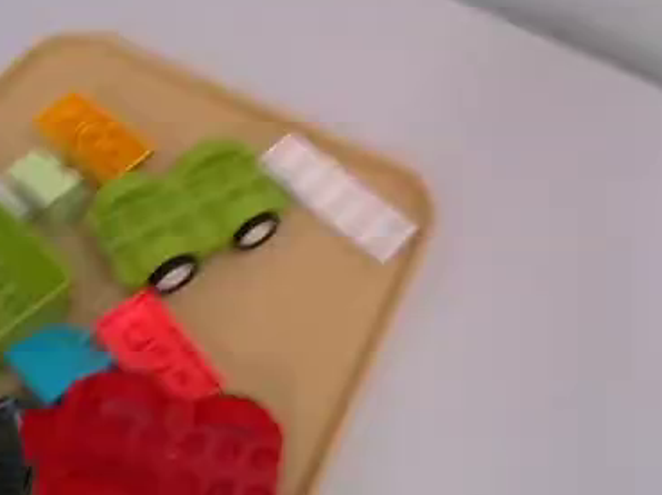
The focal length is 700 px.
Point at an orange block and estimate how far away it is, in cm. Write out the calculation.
Position in the image: (74, 124)
Opposite edges: (72, 160), (110, 115)
Apparent size = sqrt((110 - 72)**2 + (160 - 115)**2) = 59 px
Physical size ~ 3.2 cm
Depth = focal length * physical size / apparent size = 700 * 3.2 / 59 = 38.0 cm
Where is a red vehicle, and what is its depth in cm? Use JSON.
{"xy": [122, 456], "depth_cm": 28.2}
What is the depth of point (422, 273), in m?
0.392
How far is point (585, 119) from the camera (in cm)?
47.8
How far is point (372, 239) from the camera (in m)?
0.387
